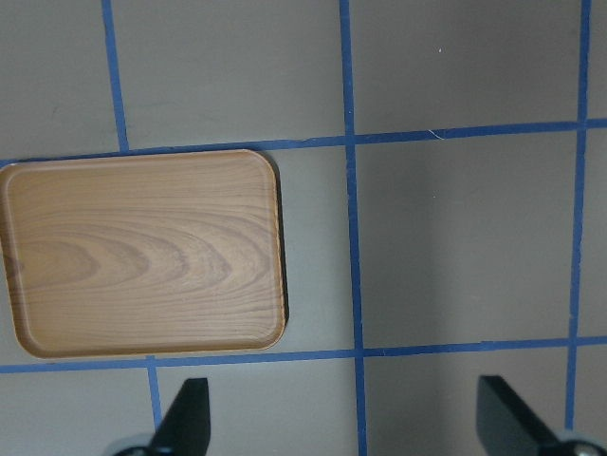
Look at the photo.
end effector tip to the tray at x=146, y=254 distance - 15.1in
